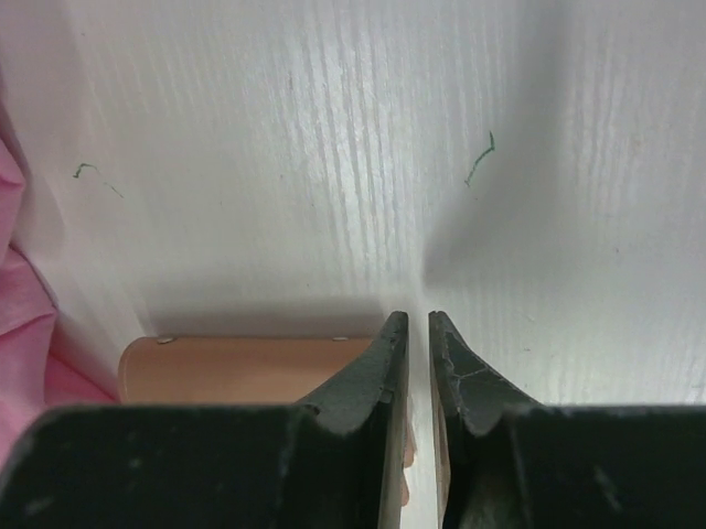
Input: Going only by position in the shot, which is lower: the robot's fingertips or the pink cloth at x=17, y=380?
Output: the pink cloth at x=17, y=380
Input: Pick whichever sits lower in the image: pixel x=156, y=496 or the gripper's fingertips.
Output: pixel x=156, y=496
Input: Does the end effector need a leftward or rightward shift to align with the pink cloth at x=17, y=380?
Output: left
